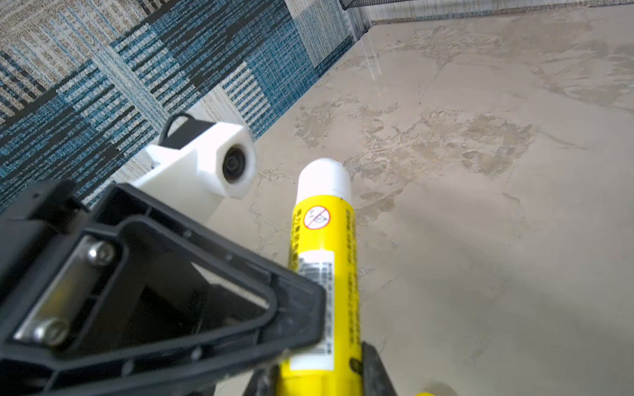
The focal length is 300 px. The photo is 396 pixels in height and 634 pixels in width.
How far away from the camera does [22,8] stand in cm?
40.7

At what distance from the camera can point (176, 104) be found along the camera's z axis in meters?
0.558

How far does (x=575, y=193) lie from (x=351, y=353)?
0.290 metres

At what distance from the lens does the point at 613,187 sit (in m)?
0.254

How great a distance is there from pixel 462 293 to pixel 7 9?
63.3 centimetres

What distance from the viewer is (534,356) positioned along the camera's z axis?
21.1 cm

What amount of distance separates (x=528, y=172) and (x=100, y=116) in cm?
60.6

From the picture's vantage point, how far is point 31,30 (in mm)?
418

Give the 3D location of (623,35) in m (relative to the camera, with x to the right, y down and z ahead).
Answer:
(0.355, -0.176, 0.348)

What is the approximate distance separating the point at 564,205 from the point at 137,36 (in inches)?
24.14

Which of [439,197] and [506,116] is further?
[506,116]

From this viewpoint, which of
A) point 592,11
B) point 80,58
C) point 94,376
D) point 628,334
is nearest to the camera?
point 94,376

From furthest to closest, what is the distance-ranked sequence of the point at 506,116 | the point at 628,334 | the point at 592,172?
the point at 506,116 → the point at 592,172 → the point at 628,334

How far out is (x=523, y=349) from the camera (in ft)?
0.705

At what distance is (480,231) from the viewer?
282mm

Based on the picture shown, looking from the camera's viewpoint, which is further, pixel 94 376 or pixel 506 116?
pixel 506 116

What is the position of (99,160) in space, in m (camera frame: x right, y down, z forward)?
(-0.370, -0.060, 0.513)

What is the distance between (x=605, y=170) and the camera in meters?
0.266

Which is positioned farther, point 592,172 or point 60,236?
point 592,172

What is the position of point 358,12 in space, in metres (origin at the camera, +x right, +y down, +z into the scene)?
(0.098, -0.407, 0.705)

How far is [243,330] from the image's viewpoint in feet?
0.256

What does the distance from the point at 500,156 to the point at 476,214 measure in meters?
0.076

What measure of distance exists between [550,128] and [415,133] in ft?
0.471
